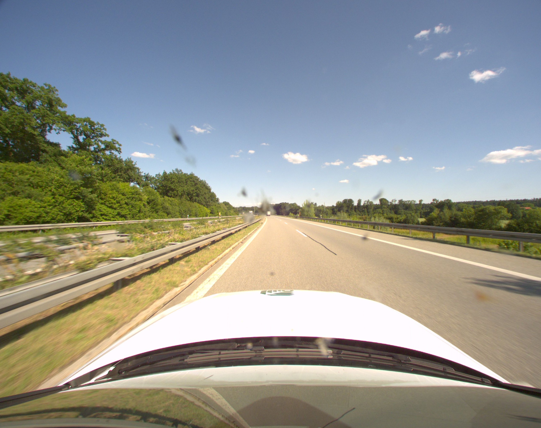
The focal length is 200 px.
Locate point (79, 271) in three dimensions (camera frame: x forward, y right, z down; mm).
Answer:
(3109, -2999, 889)

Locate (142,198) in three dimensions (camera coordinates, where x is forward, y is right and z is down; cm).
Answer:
(2800, -1822, -192)

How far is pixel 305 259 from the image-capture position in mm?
6639

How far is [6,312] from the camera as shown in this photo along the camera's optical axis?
1.92 m

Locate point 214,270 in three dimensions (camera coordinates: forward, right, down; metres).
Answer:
(5.61, -1.67, 1.57)

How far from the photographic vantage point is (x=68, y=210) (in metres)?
17.2

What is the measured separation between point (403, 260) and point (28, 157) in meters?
49.5

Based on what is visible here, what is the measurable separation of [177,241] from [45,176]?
2158 cm

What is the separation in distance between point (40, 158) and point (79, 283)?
4418 cm

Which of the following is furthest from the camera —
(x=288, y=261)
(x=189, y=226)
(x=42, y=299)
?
(x=189, y=226)

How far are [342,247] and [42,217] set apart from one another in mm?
21958

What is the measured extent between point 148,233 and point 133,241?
2.95 ft

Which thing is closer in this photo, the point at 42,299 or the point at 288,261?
the point at 42,299

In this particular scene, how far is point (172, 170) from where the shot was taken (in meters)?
61.7

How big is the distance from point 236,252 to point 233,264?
2053 millimetres

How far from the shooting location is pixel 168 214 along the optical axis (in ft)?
120

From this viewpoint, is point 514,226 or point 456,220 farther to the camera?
point 456,220

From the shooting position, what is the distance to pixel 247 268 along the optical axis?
234 inches

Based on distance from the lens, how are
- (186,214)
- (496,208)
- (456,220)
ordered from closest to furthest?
(186,214)
(496,208)
(456,220)

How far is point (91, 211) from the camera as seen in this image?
1979 centimetres

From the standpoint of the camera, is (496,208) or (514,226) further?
(496,208)

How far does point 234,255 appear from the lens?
25.1 ft

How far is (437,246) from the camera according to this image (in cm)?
863
